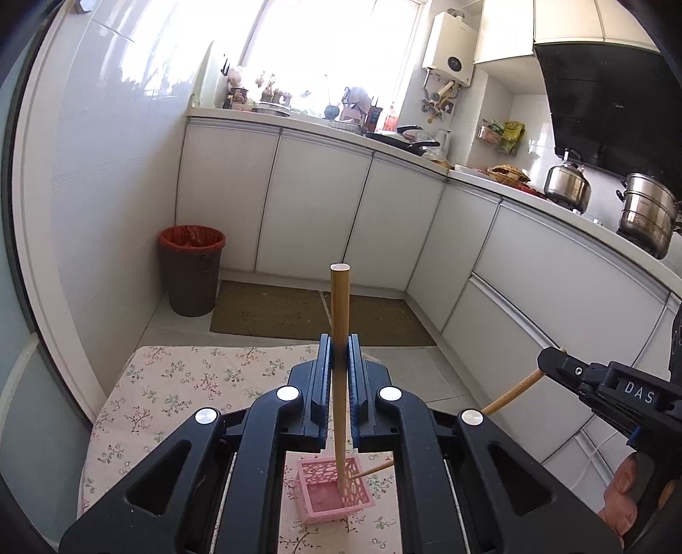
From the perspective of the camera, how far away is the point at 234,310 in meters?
1.017

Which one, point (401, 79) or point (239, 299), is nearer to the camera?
point (239, 299)

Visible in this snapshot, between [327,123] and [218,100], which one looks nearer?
[218,100]

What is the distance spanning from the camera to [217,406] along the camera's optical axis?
37.2cm

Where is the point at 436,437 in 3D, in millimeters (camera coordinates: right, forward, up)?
(27, 61, -44)

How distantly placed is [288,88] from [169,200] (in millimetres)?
1020

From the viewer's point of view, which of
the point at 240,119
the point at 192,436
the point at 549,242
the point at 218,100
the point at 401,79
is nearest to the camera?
the point at 192,436

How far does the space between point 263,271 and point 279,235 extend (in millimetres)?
194

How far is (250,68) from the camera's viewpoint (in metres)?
1.165

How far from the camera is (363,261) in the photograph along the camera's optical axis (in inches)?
50.30

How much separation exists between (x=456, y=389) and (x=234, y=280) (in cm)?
109.6

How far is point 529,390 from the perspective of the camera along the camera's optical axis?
62.2 cm

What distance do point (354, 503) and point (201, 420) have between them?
0.942 ft

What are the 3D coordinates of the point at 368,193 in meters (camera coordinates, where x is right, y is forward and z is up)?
(0.116, 1.110, 0.374)

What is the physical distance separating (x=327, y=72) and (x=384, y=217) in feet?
3.569

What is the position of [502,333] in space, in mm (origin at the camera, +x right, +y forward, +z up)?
(561, 782, -189)

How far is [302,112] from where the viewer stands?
1.378 meters

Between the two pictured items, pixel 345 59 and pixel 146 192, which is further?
pixel 345 59

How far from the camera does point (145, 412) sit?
301 millimetres

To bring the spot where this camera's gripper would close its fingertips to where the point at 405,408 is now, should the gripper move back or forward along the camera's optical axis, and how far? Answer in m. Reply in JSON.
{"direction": "back", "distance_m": 0.058}

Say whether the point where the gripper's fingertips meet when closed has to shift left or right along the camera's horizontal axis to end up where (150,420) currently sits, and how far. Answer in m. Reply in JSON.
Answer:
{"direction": "left", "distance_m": 0.308}

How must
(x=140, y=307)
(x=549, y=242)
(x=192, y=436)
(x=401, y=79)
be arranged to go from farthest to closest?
(x=401, y=79), (x=140, y=307), (x=549, y=242), (x=192, y=436)

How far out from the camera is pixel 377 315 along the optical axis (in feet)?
4.218

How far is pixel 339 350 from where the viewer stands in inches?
4.49

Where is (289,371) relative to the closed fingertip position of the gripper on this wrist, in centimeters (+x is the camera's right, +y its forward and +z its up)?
(-10.2, 35.7, -14.7)

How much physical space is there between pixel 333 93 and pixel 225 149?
919 mm

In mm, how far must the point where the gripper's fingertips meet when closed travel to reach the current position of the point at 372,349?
956
